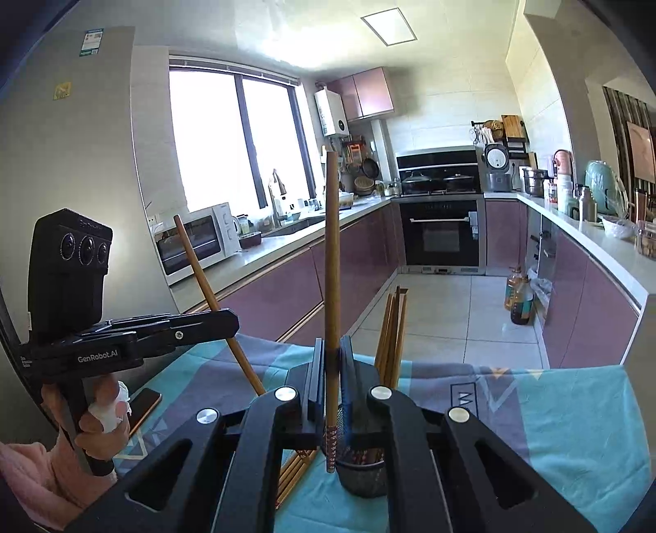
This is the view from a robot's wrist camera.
closer to viewer point (409, 107) vs point (246, 91): Point (246, 91).
depth to point (203, 122): 1.3 meters.
true distance the phone seen at (144, 406) to point (450, 110): 3.3 meters.
